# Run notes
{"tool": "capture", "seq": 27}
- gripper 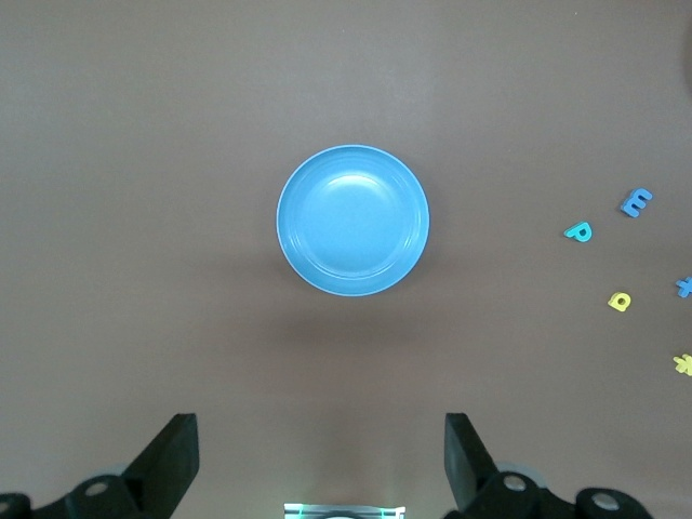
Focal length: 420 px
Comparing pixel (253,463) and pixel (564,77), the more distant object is pixel (253,463).
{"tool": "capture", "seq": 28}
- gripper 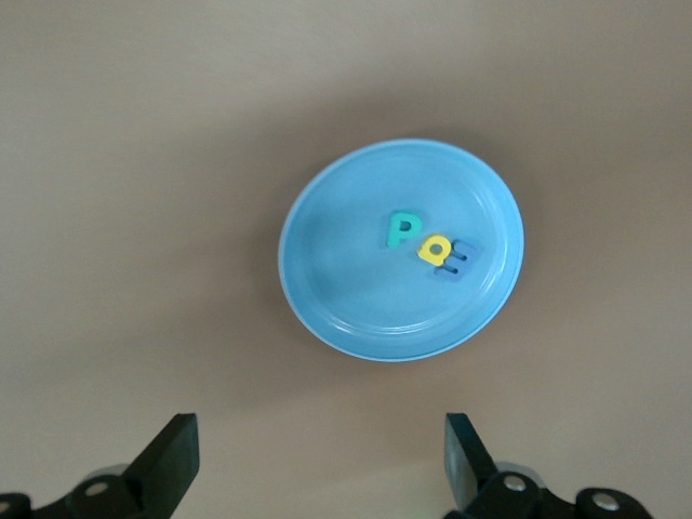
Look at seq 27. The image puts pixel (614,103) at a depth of 0.536m.
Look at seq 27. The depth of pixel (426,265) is 0.581m.
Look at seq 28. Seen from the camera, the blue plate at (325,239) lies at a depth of 0.346m.
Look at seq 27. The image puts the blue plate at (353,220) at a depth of 0.561m.
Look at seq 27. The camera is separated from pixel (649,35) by 0.519m.
